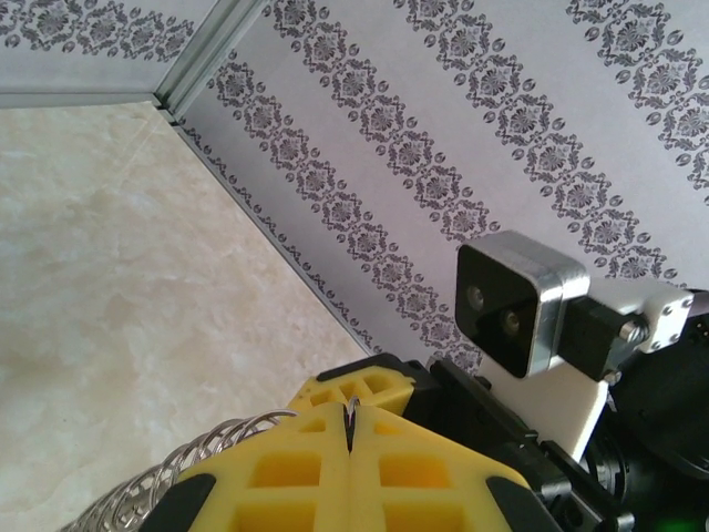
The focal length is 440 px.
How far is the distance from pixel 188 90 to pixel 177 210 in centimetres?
24.3

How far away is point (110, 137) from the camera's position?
0.483 meters

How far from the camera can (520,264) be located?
143 mm

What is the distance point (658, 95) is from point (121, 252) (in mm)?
596

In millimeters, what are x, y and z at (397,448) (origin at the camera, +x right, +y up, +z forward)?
(8, -30, 72)

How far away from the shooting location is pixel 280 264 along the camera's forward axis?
591mm

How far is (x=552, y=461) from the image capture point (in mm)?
155

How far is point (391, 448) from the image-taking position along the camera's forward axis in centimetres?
7.2

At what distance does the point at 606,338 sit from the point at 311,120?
0.553 m

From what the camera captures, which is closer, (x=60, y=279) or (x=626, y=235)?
(x=60, y=279)

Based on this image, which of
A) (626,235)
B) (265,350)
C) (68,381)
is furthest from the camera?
(626,235)

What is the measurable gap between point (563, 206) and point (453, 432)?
1.543 ft

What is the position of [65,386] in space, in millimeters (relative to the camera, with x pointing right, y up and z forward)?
(-202, -84, 310)

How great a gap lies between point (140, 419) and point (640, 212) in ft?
1.931

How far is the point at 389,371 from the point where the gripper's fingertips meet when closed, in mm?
88

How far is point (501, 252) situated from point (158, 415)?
30.9cm

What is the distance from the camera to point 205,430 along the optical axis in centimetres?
37.2

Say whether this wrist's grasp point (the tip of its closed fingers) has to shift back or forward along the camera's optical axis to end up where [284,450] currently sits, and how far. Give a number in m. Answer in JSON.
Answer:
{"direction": "back", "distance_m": 0.021}

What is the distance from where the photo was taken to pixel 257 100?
24.73 inches

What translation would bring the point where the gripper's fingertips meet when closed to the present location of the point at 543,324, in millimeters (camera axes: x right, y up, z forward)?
(62, 17, 46)

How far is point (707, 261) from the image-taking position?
0.529m

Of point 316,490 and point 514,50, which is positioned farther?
point 514,50

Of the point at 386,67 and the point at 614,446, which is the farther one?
the point at 386,67

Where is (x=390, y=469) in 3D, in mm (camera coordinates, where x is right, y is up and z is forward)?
(7, -33, 73)

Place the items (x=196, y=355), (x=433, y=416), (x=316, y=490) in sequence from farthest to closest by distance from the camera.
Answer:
(x=196, y=355), (x=433, y=416), (x=316, y=490)

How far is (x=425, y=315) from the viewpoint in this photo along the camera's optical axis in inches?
26.36

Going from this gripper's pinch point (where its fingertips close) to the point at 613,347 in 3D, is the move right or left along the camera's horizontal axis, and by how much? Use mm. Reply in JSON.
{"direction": "right", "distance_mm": 80}
